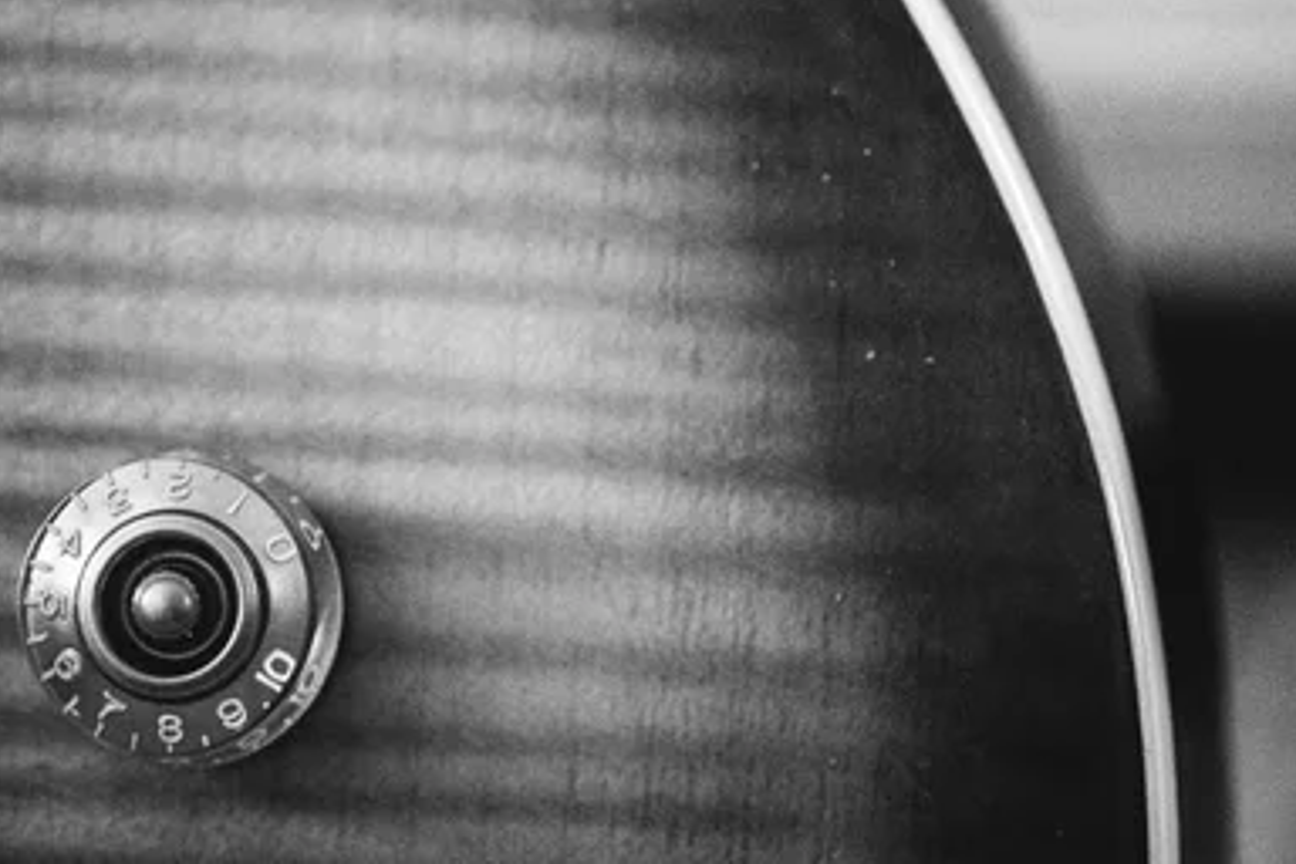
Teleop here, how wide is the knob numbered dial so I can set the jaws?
2.7 cm

